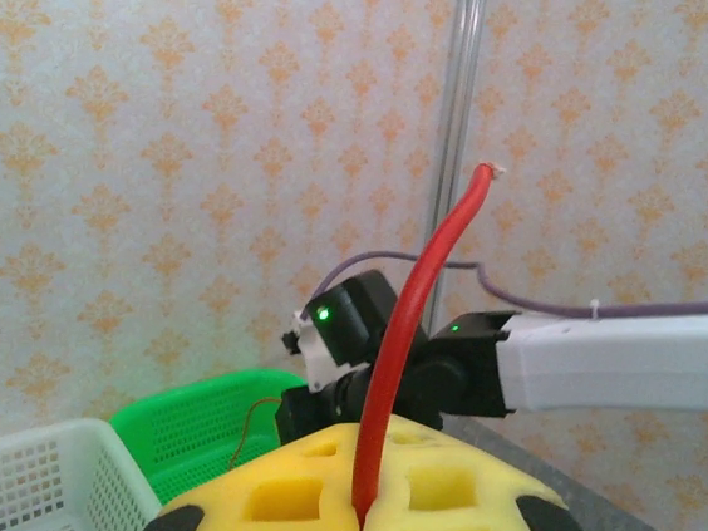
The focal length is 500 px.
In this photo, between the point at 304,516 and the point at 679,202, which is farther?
the point at 679,202

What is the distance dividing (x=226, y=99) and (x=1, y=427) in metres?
0.45

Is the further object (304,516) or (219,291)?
(219,291)

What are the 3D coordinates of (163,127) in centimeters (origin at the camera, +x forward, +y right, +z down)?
(56.6, -21.7, -15.8)

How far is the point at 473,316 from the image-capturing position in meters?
0.39

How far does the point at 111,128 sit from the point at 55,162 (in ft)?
0.21

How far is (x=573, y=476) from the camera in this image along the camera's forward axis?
0.78m

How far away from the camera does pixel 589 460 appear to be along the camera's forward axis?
2.489ft

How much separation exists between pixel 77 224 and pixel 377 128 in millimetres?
444

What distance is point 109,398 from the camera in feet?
2.01

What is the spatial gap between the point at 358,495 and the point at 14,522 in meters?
0.64

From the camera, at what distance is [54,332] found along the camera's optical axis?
0.55 m

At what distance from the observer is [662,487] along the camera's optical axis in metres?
0.68

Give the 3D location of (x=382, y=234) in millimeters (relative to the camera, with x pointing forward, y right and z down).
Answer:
(846, 49, -54)

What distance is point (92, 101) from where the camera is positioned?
512mm

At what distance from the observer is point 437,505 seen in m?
0.07

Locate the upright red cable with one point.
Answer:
(411, 321)

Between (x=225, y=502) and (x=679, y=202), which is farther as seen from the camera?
(x=679, y=202)
